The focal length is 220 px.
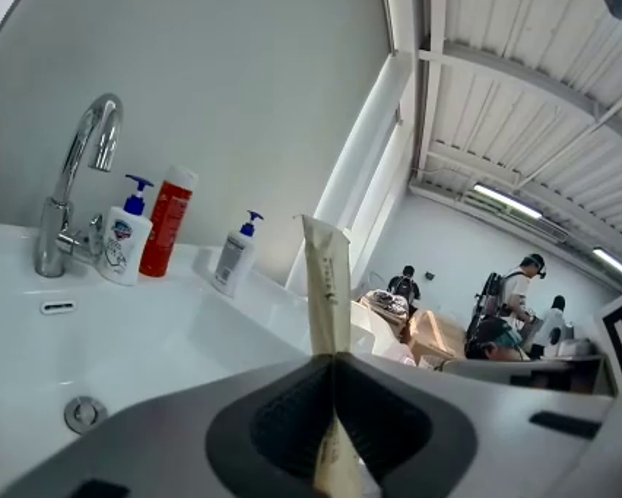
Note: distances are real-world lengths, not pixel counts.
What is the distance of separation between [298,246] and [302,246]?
0.129 ft

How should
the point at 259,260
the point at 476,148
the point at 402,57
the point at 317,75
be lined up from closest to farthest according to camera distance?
the point at 317,75
the point at 259,260
the point at 402,57
the point at 476,148

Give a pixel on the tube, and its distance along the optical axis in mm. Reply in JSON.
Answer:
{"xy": [324, 285], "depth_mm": 107}

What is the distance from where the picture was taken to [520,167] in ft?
7.336

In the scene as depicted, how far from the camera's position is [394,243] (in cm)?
403.4

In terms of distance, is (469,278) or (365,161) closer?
(365,161)

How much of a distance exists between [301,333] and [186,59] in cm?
75.4

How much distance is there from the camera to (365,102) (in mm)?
1362

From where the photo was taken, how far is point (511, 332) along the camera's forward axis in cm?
82.3

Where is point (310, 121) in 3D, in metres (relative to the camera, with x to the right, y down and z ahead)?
(-0.012, -0.607, 0.965)

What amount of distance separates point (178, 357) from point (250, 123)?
0.722 m

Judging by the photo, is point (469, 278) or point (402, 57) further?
point (469, 278)

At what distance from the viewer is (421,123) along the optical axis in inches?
95.51

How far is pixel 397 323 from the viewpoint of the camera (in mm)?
1964

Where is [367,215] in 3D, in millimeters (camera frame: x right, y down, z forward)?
(637, -384, 2431)

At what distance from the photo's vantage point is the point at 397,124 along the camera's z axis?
2289 millimetres

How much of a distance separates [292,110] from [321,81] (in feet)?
0.814

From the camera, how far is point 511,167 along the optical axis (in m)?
2.366
